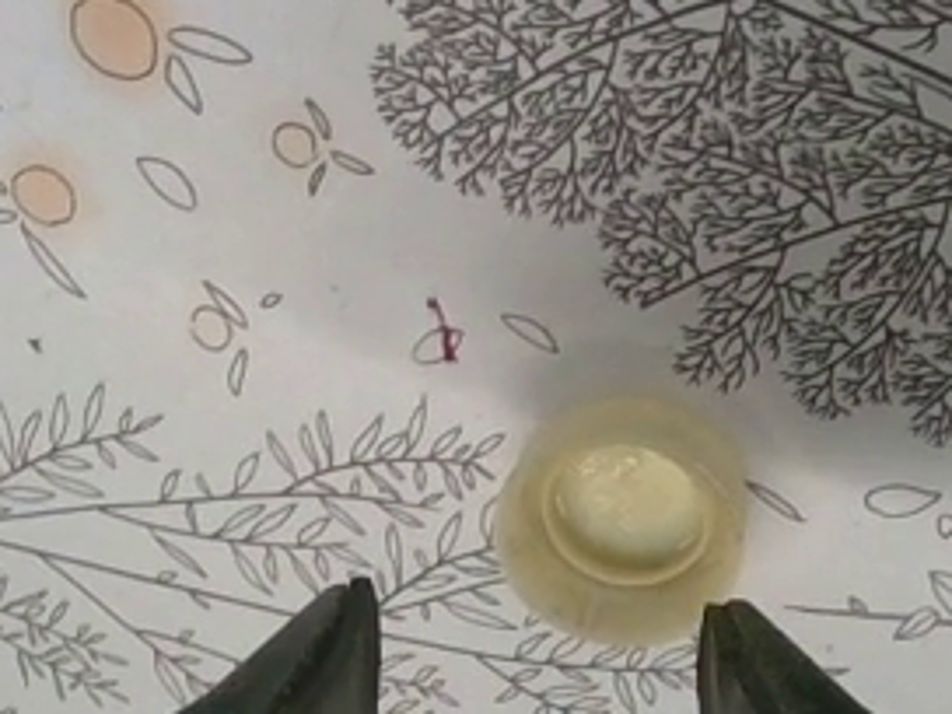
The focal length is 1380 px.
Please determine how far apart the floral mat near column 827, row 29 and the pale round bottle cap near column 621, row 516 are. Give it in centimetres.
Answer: 6.0 cm
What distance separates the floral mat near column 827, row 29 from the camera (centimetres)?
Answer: 14.3 cm
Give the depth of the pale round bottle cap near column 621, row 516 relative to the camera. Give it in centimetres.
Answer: 16.5 cm
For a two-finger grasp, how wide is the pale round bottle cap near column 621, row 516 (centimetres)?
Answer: 2.0 cm
